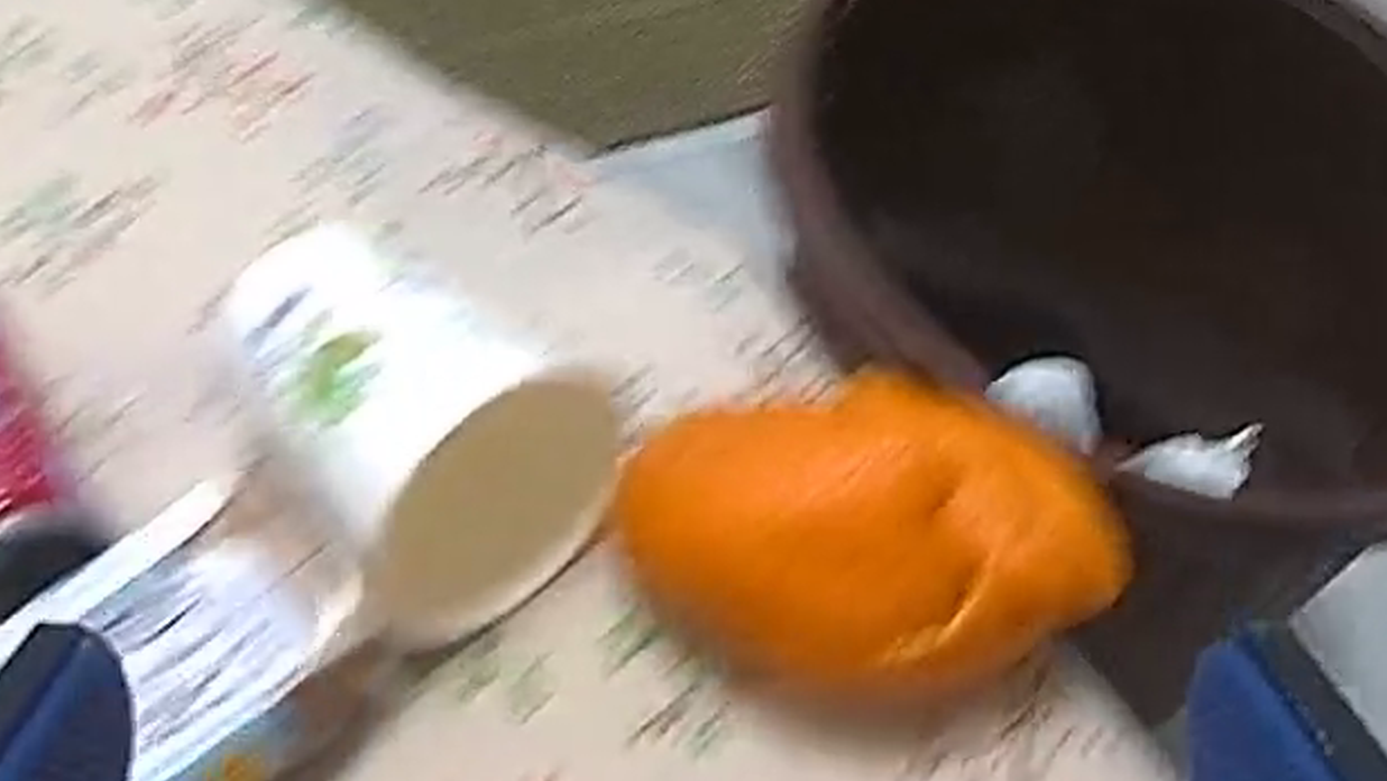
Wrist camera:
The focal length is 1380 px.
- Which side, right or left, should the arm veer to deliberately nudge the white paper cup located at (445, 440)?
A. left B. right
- A
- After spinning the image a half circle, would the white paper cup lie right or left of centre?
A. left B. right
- B
